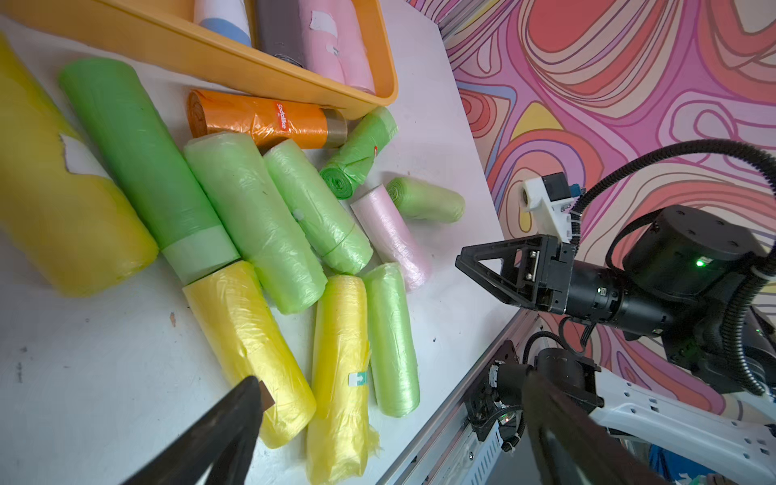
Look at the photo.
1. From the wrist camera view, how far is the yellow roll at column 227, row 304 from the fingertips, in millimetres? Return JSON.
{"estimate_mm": 148}
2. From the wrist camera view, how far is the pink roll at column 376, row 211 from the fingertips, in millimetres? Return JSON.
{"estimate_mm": 242}
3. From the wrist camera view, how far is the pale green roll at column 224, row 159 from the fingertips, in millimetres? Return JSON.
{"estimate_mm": 196}
